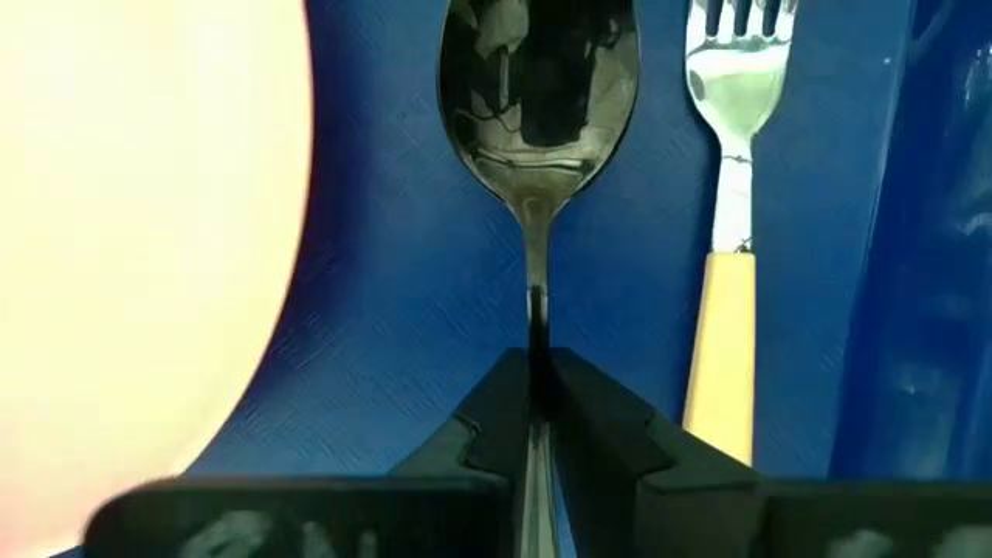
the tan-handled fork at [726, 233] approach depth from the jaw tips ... 1 inch.
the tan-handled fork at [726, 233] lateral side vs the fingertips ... Right.
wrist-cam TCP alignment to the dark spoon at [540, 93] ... Left: 0 inches and up: 2 inches.
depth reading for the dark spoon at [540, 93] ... 4 inches.
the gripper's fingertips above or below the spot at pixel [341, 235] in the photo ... Below.
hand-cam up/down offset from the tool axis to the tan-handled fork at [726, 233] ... Up: 1 inch.
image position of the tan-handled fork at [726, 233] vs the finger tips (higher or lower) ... Higher.
